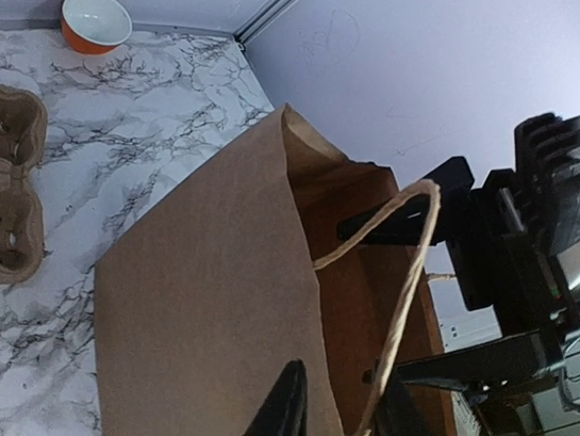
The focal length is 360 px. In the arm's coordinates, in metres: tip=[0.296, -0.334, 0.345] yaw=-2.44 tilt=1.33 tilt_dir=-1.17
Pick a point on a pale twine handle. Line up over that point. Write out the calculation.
Pale twine handle: at (353, 241)
Spot straight below the gripper: (77, 395)
Offset right in the picture ≈ 0.045 m
Offset up in the picture ≈ 0.083 m
Picture right, in the arm's axes = (cos(yaw), sin(yaw)) = (cos(-2.44), sin(-2.44)) = (-0.764, -0.645)
Picture up, in the arm's axes = (-sin(yaw), cos(yaw)) = (0.645, -0.764)
Move = offset right * picture right + offset up * picture up = 0.045 * (-0.764, -0.645) + 0.083 * (0.645, -0.764) = (0.019, -0.092) m
Goal = tip + move = (0.296, -0.334) + (0.019, -0.092) = (0.315, -0.426) m
Distance to move = sqrt(0.019^2 + (-0.092)^2) = 0.094 m
Lined up already (within 0.02 m)? 0.094 >= 0.02, so no
